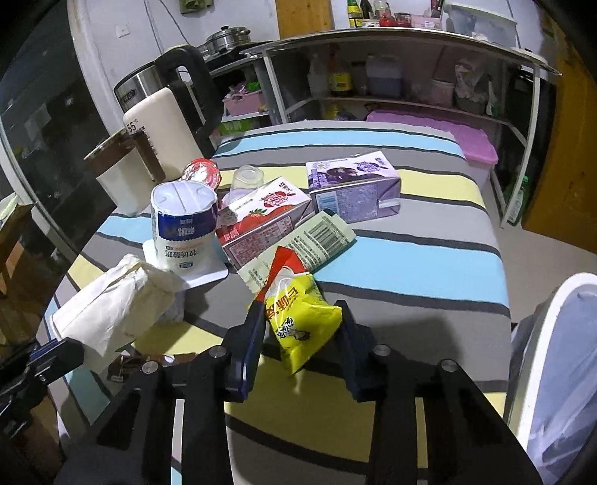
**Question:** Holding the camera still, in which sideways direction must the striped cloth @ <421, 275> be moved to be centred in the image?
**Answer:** left

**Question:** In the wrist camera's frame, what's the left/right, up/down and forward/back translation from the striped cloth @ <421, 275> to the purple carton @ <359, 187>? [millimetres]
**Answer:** left by 38 mm, up by 62 mm, forward by 22 mm

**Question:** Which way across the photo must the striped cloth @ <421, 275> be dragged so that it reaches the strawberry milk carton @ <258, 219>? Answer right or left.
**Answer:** left

